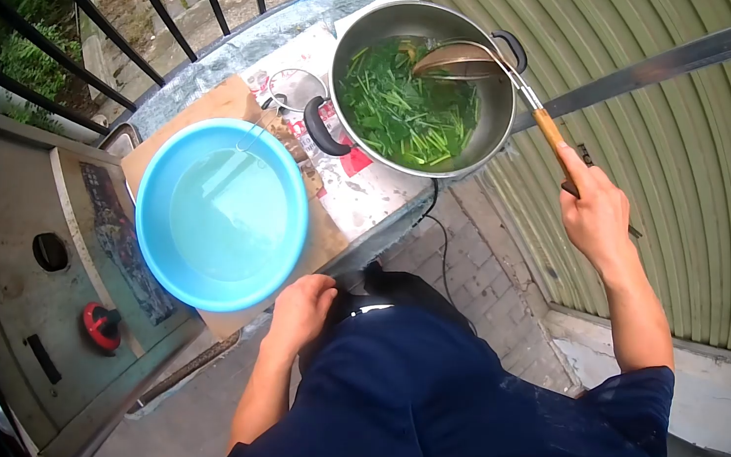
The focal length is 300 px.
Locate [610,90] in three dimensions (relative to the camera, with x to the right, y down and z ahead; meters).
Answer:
(0.390, -0.220, 0.328)

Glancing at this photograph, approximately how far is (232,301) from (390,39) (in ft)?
1.963

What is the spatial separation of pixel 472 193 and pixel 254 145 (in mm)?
1309

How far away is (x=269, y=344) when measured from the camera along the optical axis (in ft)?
1.400

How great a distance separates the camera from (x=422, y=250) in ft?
5.029

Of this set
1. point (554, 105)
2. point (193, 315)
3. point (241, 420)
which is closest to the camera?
point (241, 420)

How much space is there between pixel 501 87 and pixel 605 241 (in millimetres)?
361

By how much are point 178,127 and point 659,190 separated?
51.49 inches

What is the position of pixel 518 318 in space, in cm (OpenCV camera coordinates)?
(92.9, 57.9, 164.6)

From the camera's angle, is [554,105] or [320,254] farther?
[320,254]

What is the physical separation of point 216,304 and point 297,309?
0.187 metres

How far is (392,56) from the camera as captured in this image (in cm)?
53.6

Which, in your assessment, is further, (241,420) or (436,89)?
(436,89)

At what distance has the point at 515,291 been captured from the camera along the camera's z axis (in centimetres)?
163.3

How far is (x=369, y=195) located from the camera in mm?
657

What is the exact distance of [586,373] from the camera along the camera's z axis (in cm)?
153.3

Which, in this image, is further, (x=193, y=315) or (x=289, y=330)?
(x=193, y=315)

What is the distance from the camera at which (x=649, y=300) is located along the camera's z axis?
250 millimetres

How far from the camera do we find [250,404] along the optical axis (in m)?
0.379

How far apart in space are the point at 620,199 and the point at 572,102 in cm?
26.4

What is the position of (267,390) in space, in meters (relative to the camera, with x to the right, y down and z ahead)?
(-0.153, 0.243, 0.389)

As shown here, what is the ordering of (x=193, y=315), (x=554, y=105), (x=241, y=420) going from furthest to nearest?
1. (x=193, y=315)
2. (x=554, y=105)
3. (x=241, y=420)

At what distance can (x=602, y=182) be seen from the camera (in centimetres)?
26.9
